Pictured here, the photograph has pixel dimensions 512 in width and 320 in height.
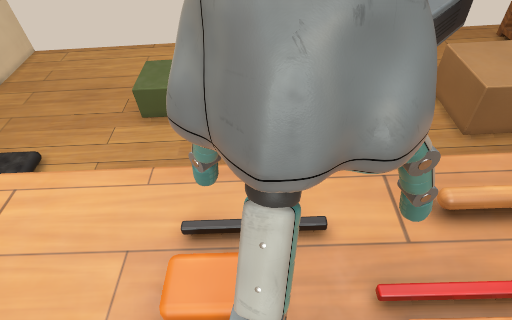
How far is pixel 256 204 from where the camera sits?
10.2 cm

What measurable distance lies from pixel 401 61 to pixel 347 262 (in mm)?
299

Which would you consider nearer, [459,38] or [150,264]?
[150,264]

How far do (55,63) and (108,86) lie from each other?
23.37 inches

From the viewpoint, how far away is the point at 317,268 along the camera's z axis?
1.132 ft

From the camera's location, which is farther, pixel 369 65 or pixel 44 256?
pixel 44 256

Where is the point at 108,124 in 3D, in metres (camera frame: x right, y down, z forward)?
(-0.785, -0.189, 1.746)

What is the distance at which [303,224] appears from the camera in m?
0.362

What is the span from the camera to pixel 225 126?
0.093 metres

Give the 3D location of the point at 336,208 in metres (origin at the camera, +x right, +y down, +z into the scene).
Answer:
(0.098, 0.059, 0.398)

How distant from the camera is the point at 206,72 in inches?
3.67

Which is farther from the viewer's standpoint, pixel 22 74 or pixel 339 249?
pixel 22 74

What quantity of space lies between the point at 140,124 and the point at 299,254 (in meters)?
1.548

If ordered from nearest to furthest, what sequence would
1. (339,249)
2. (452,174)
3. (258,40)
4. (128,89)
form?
(258,40), (339,249), (452,174), (128,89)

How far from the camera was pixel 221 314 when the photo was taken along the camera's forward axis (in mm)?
274

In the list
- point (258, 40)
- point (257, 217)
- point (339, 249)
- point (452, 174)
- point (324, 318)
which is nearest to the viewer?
point (258, 40)

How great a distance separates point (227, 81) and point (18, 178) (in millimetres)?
506

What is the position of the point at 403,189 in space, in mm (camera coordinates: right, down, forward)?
(86, 17, 191)

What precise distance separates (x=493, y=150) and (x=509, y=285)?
1.412 m

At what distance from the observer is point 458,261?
34.1cm

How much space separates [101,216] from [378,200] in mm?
344

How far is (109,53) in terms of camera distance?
7.695 feet

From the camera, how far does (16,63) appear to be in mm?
2260
